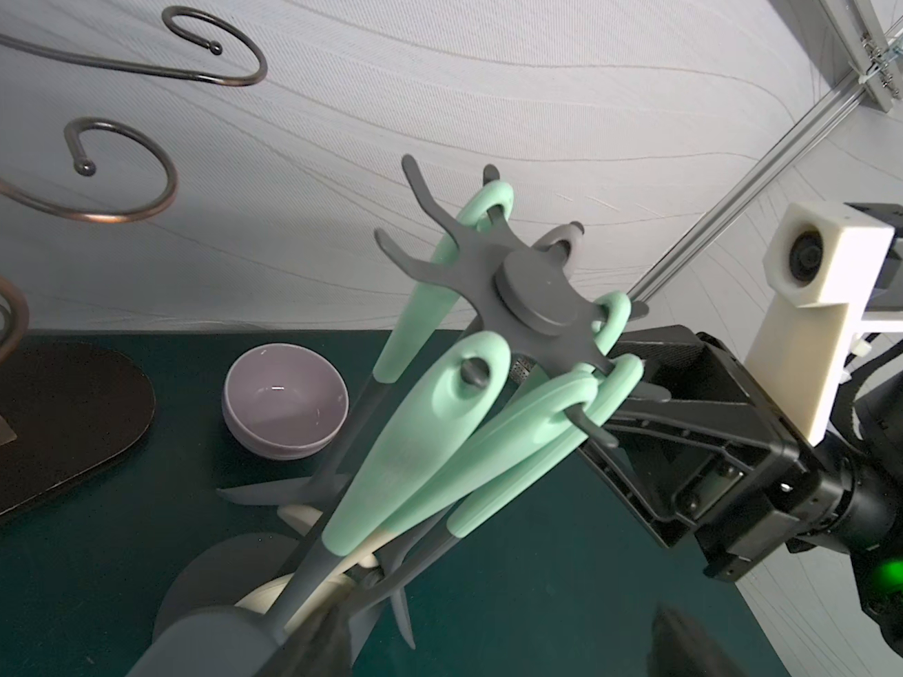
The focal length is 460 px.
Looking at the picture, what's the actual width of the mint-green handle seen at 441,412 (millimeters)? No need to be exact. Reply in plain English.
Close to 18 millimeters.
Depth of the lilac bowl from the viewer (millimeters)? No need to be exact. Reply in plain English.
The lilac bowl sits about 488 millimeters away.
